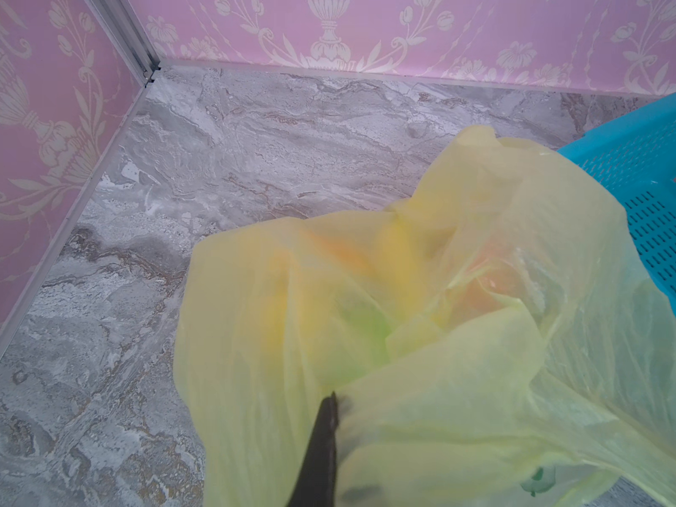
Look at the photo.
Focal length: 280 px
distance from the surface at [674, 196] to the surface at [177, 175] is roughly 61.4 centimetres
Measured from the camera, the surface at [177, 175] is 37.0 centimetres away.
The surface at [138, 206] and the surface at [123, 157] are 8.6 centimetres apart.
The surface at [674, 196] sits 33.8 centimetres from the camera.
